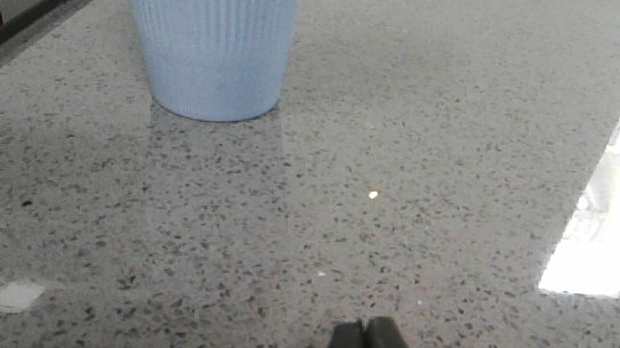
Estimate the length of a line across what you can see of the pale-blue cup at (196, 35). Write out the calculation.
Real size ≈ 5.9 cm
Endpoints: (138, 35), (291, 35)
Apparent size = 291 − 138 = 153 px
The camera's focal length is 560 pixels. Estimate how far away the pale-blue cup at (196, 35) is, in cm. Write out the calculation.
Depth = focal length × real size / apparent size = 560 × 5.9 / 153 = 21.6 cm
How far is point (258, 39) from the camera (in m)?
0.217
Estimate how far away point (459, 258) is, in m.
0.190
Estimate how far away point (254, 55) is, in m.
0.220
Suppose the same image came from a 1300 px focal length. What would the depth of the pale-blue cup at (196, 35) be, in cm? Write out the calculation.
Depth = focal length × real size / apparent size = 1300 × 5.9 / 153 = 50.1 cm
